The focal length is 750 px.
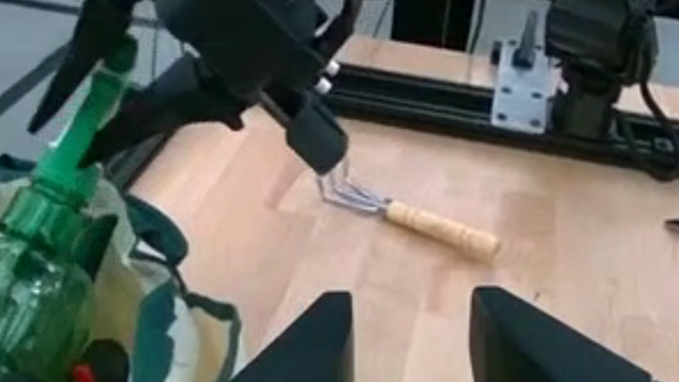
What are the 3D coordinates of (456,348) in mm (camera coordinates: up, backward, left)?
(-105, -497, -78)

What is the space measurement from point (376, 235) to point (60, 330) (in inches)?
11.96

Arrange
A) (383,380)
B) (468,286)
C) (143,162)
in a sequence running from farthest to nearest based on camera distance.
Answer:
(143,162), (468,286), (383,380)

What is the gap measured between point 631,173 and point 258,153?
1.106 feet

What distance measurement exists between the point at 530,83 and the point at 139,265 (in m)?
0.513

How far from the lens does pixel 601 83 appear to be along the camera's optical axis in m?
0.658

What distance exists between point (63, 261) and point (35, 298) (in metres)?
0.022

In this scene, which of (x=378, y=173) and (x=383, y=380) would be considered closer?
(x=383, y=380)

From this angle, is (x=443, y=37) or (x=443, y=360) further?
(x=443, y=37)

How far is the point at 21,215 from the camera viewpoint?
12.98 inches

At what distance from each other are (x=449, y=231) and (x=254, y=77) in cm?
31.1

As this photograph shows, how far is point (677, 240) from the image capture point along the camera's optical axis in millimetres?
601

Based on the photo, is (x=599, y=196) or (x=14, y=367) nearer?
(x=14, y=367)

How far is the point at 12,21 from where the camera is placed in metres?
2.725

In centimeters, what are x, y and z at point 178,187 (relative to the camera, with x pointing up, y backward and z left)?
(0.3, -61.8, 13.3)

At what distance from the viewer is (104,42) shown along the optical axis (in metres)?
0.307

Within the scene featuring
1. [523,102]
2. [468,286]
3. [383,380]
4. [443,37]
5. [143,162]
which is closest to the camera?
[383,380]

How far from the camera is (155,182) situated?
0.618 meters

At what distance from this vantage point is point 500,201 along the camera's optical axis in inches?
24.79

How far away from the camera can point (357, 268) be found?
0.557 meters

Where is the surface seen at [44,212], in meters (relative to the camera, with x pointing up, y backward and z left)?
(-0.010, -0.333, 0.132)

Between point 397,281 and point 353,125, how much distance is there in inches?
8.56

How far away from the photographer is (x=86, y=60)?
1.017ft
